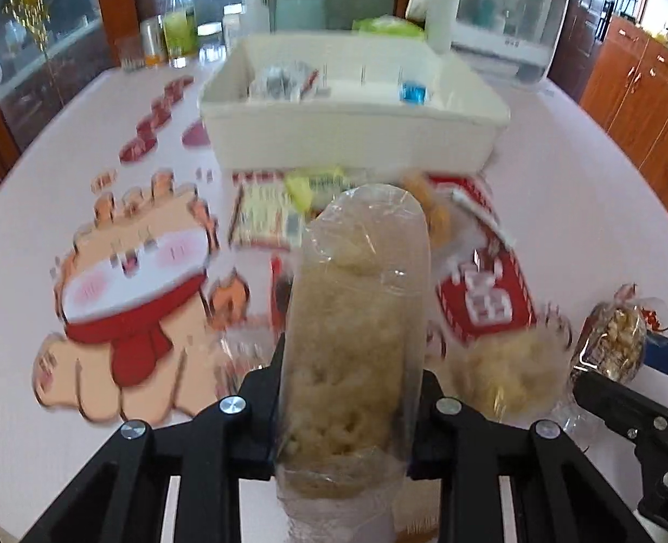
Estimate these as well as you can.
Of the spot at 174,299 and the spot at 382,270, nearest the camera position is the spot at 382,270.
Between the spot at 450,458 and the spot at 512,401, the one closer to the camera is the spot at 450,458.
The z-distance from the camera to the spot at 296,513 is 0.070 metres.
From where the picture was taken, the spot at 417,439 is about 0.071 metres away.
In the real scene, the spot at 382,270 and the spot at 417,439 are separated by 0.044 metres, point to point.
